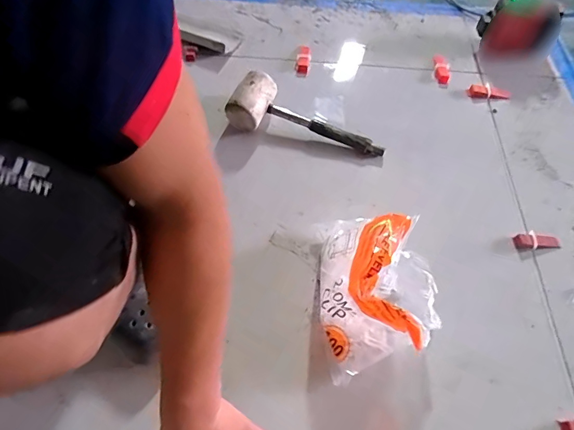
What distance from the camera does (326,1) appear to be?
0.973 meters

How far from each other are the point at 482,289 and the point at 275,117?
0.448 metres

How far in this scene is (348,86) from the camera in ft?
2.825

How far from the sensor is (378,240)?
51.8 centimetres

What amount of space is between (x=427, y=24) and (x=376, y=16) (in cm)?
11.7

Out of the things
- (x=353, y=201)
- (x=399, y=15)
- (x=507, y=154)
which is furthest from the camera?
(x=399, y=15)

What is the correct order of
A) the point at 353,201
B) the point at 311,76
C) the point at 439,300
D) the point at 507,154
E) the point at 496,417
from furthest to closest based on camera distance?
the point at 311,76, the point at 507,154, the point at 353,201, the point at 439,300, the point at 496,417

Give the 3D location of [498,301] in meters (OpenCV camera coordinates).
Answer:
(0.311, 0.128, 0.607)

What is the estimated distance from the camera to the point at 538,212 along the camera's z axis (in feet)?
2.288

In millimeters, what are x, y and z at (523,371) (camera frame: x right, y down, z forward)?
(312, 206, 544)

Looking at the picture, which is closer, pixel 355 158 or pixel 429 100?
pixel 355 158

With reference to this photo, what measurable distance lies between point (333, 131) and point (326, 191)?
0.124m

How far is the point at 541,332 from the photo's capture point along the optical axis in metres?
0.585

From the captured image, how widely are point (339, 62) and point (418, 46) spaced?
0.194 meters

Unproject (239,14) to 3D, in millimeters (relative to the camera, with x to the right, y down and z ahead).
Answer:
(-110, -464, 955)

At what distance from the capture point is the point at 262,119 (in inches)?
30.10

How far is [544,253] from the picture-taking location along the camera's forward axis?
2.134ft

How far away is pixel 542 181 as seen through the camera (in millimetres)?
737

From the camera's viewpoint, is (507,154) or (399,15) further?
(399,15)

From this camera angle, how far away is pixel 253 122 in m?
0.728

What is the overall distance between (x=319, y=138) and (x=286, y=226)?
187 mm

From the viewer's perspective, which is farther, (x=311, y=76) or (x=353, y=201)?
(x=311, y=76)

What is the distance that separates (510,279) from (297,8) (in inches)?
28.84
